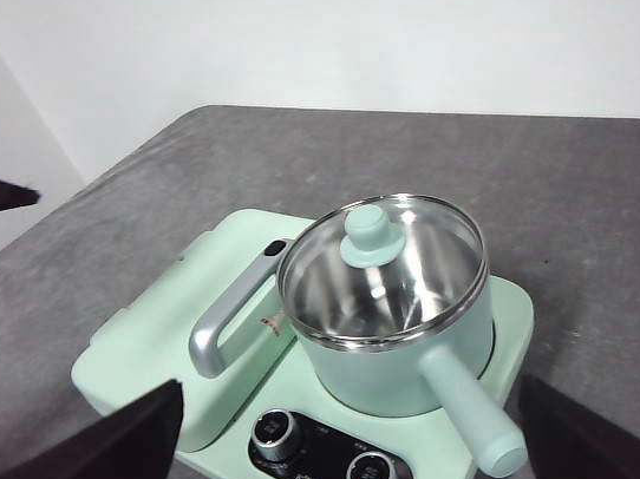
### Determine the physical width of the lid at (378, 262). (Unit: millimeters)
101

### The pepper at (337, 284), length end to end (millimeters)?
No pepper in view

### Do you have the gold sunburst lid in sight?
No

